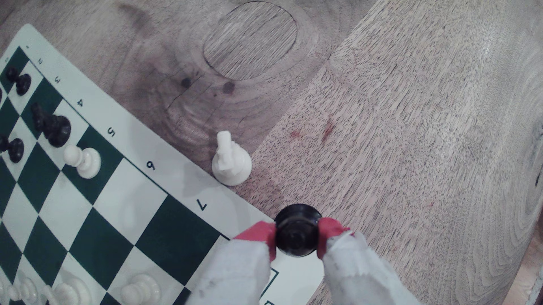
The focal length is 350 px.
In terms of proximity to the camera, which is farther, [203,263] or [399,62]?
[399,62]

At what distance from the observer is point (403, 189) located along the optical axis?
193 millimetres

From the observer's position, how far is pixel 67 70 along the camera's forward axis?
0.200 metres

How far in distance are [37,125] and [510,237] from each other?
318 millimetres

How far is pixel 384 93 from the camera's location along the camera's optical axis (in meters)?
0.207

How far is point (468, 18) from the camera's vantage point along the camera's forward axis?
23.1 cm

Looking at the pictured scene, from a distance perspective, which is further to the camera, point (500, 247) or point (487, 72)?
point (487, 72)

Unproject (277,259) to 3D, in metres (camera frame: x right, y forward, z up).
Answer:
(-0.004, 0.179, -0.053)

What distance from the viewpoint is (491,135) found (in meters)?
0.206

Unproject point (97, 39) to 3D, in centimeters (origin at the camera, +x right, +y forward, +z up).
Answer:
(-13.8, 20.7, 8.9)

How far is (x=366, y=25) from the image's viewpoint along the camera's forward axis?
0.219 m

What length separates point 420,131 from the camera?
0.664 feet

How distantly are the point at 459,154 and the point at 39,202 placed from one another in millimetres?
283

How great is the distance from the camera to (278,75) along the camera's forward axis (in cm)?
20.6

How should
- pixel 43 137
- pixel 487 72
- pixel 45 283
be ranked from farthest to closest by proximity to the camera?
1. pixel 487 72
2. pixel 43 137
3. pixel 45 283

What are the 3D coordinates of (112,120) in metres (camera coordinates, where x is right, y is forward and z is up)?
(-0.108, 0.193, 0.025)

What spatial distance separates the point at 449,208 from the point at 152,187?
6.98 inches

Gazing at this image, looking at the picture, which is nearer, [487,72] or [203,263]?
[203,263]

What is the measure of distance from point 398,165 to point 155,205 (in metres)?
0.141

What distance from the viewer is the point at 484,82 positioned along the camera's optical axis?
21.6 centimetres

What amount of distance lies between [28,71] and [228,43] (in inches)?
7.03

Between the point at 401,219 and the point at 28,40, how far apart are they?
1.091 feet

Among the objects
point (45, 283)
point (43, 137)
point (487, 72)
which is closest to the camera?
point (45, 283)
